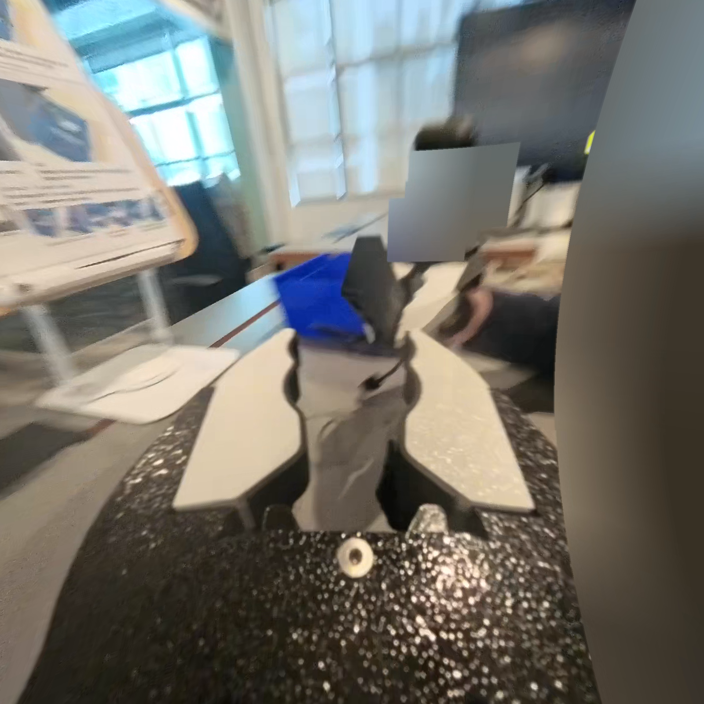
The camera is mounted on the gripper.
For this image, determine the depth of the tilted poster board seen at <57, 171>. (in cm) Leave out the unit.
33.5

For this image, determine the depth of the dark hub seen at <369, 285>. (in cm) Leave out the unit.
13.8

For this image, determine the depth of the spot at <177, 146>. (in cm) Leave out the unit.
427.7

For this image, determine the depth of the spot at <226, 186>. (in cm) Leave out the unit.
384.6

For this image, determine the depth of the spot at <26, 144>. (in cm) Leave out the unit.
31.4

